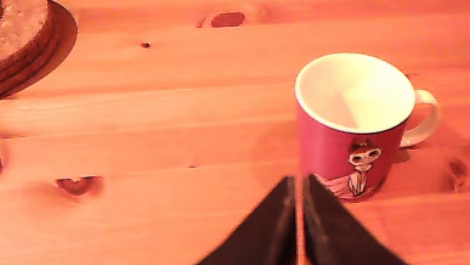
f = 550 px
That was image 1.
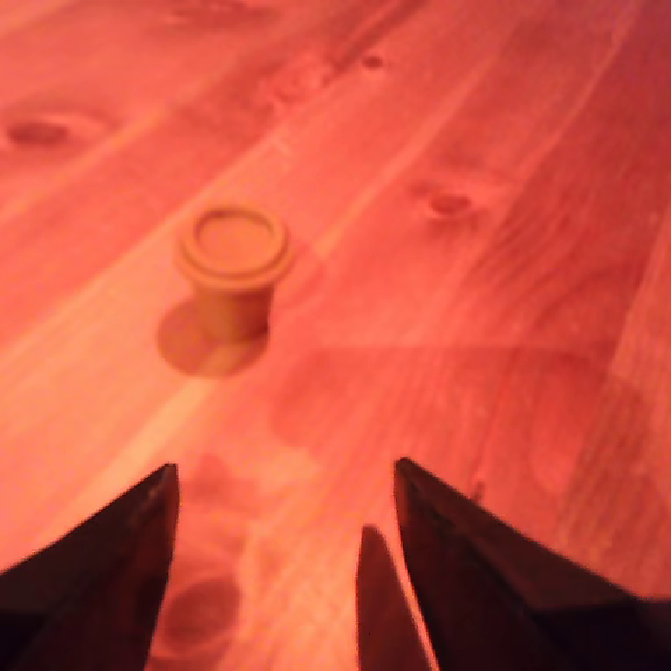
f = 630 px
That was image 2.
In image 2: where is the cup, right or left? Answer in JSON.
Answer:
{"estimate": "left"}
